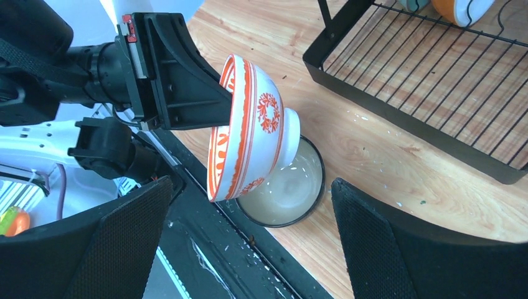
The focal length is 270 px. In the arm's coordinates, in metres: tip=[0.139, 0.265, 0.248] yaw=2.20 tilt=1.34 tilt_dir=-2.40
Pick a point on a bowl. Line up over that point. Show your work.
Bowl: pixel (253, 144)
Where the gripper would land: (339, 235)
Gap right in the picture ≈ -0.001 m
Gap up in the picture ≈ 0.026 m
Picture right, in the arm's axes = (cos(yaw), sin(yaw)) = (cos(2.20), sin(2.20)) = (-0.589, 0.808)
Picture up, in the arm's axes = (-sin(yaw), cos(yaw)) = (-0.808, -0.589)
Move = gap right × picture right + gap up × picture up = -0.001 × (-0.589, 0.808) + 0.026 × (-0.808, -0.589) = (-0.020, -0.016) m
Target = tip + move = (0.139, 0.265) + (-0.020, -0.016) = (0.119, 0.249) m
Length of the move = √((-0.020)² + (-0.016)²) = 0.026 m
Lined up before the move (within 0.02 m)? 0.026 ≥ 0.02, so no
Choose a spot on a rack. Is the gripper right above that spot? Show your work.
Rack: pixel (435, 74)
Where the gripper would land: (339, 235)
Gap right in the picture ≈ 0.154 m
Gap up in the picture ≈ 0.197 m
Picture right, in the arm's axes = (cos(yaw), sin(yaw)) = (cos(2.20), sin(2.20)) = (-0.589, 0.808)
Picture up, in the arm's axes = (-sin(yaw), cos(yaw)) = (-0.808, -0.589)
Move = gap right × picture right + gap up × picture up = 0.154 × (-0.589, 0.808) + 0.197 × (-0.808, -0.589) = (-0.250, 0.008) m
Target = tip + move = (0.139, 0.265) + (-0.250, 0.008) = (-0.111, 0.273) m
Length of the move = √((-0.250)² + 0.008²) = 0.250 m
Lined up (within 0.02 m)? 0.250 ≥ 0.02, so no
